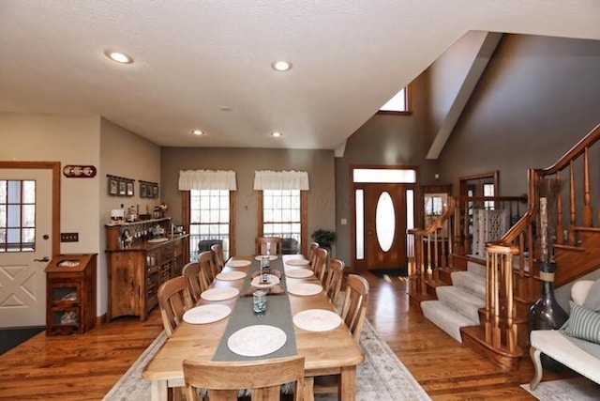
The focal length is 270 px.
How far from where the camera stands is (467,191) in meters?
5.85

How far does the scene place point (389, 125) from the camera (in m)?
6.43

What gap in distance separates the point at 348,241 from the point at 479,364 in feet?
12.3

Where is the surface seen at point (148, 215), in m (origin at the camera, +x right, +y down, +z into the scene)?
(-2.54, 0.25, 4.59)

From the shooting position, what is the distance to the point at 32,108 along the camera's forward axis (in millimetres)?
3279

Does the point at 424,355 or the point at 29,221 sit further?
the point at 29,221

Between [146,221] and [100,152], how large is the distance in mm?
1270

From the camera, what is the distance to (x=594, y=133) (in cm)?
236

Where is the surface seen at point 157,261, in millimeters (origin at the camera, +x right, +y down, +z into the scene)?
(-2104, 897, 4023)

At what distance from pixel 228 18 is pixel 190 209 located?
4.53 meters

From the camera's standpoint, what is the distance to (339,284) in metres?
2.46

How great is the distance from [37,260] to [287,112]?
143 inches

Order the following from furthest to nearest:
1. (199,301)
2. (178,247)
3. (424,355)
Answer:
1. (178,247)
2. (424,355)
3. (199,301)

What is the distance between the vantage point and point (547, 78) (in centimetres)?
409

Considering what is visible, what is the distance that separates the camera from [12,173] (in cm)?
340

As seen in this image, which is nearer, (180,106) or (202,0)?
(202,0)

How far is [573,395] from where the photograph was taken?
2.13 meters

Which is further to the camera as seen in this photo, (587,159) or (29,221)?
(29,221)

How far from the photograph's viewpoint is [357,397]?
212 cm

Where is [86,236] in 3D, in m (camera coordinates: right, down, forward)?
(-2.72, 0.45, 3.49)

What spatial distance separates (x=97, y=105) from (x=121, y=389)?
2951 mm

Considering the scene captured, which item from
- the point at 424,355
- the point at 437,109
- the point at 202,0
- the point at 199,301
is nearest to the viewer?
the point at 202,0

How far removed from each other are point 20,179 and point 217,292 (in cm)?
320
